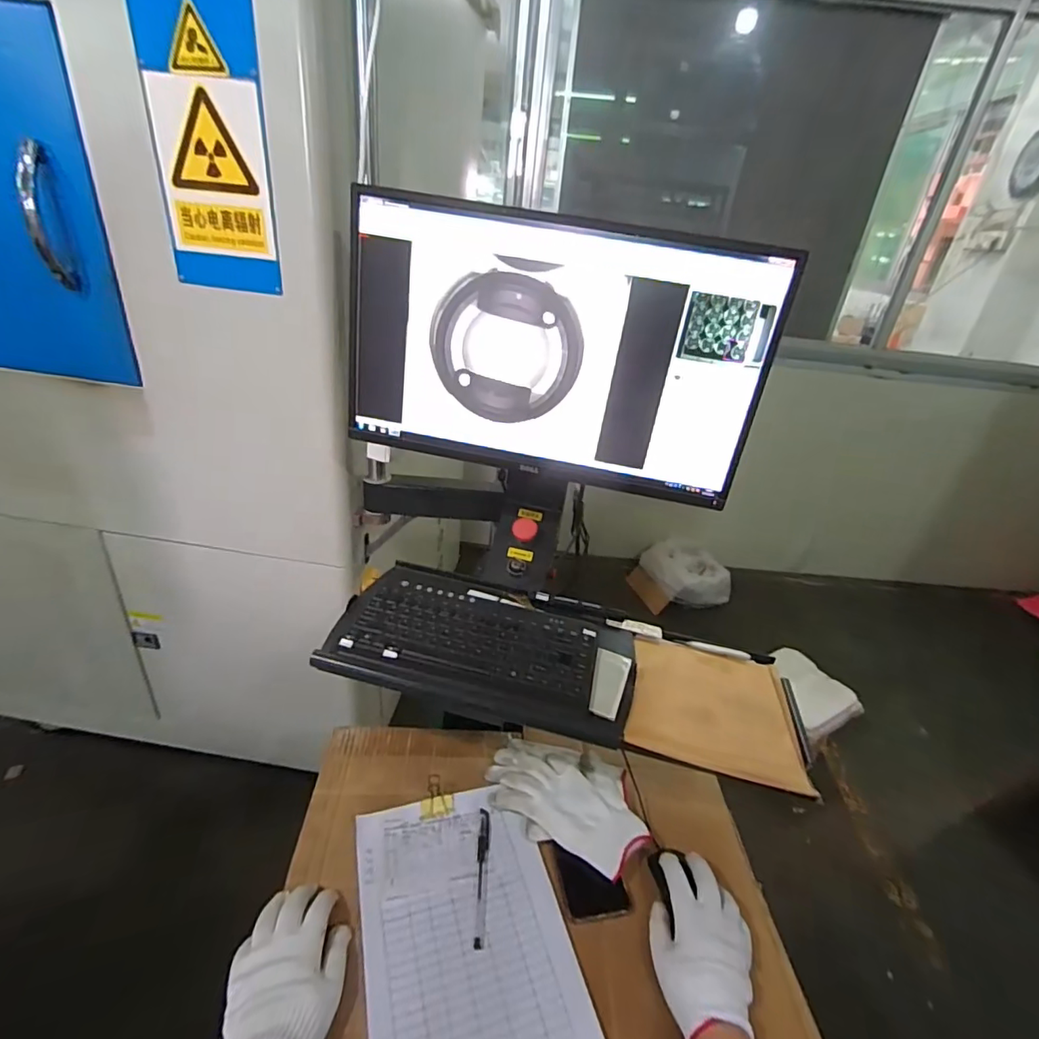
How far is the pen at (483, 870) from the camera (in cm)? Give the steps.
Opposite edges: (485, 808), (477, 950)
True span across the line of sight ≈ 16.8 cm
Span in pixels = sqrt((485 - 477)^2 + (950 - 808)^2) = 142 px
Focal length ≈ 520 px
Depth = focal length * true span / span in pixels = 520 * 16.8 / 142 = 61.5 cm
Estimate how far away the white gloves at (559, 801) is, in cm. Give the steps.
Opposite edges: (493, 759), (651, 842)
True span across the line of sight ≈ 23.6 cm
Span in pixels = sqrt((651 - 493)^2 + (842 - 759)^2) = 178 px
Depth = focal length * true span / span in pixels = 520 * 23.6 / 178 = 68.9 cm
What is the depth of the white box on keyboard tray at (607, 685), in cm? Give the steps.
Opposite edges: (616, 653), (597, 716)
True span across the line of sight ≈ 8.3 cm
Span in pixels = sqrt((616 - 597)^2 + (716 - 653)^2) = 66 px
Depth = focal length * true span / span in pixels = 520 * 8.3 / 66 = 65.4 cm
